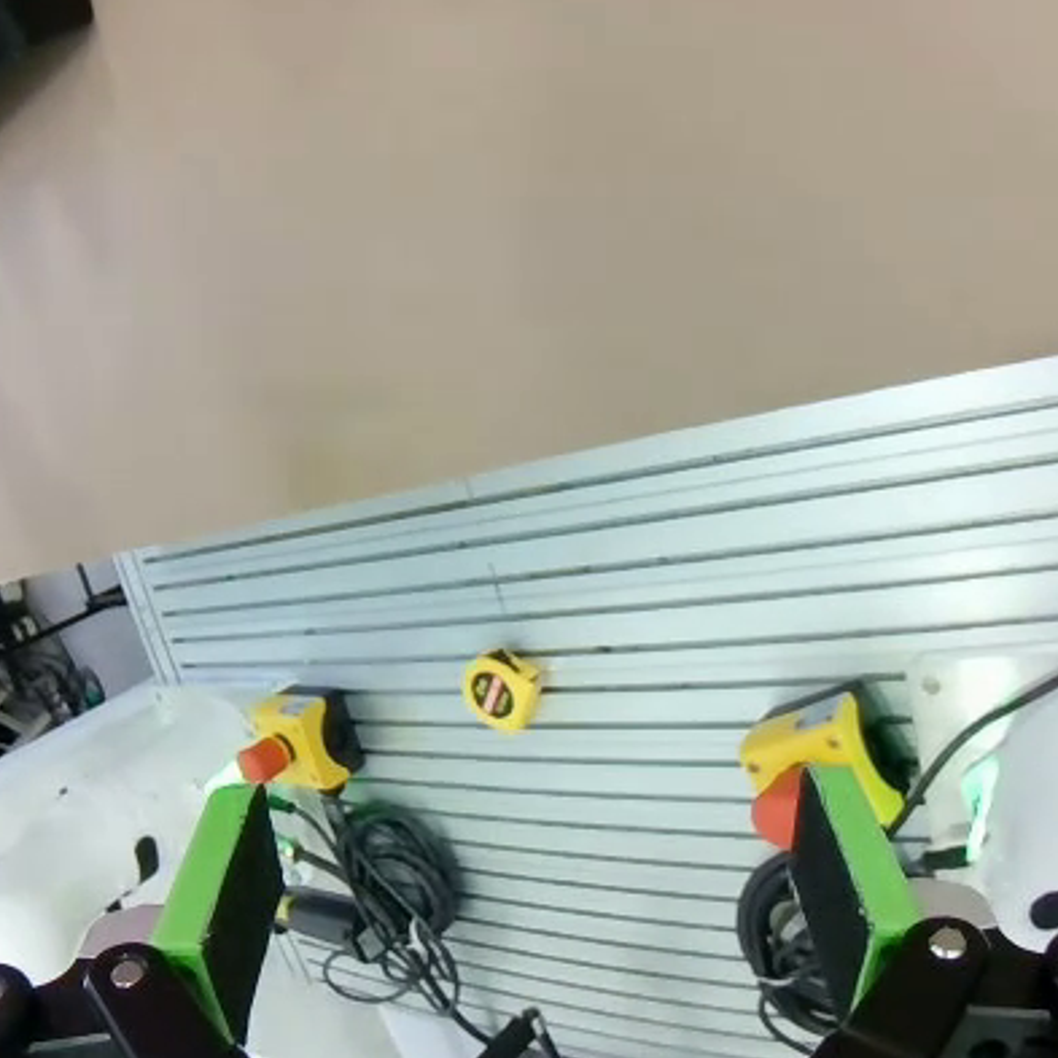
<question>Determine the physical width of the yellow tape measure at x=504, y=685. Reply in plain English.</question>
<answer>In reality, the yellow tape measure at x=504, y=685 is 6.0 centimetres wide.</answer>
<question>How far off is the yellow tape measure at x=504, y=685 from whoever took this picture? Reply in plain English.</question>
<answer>The z-distance from the camera to the yellow tape measure at x=504, y=685 is 72.0 centimetres.</answer>
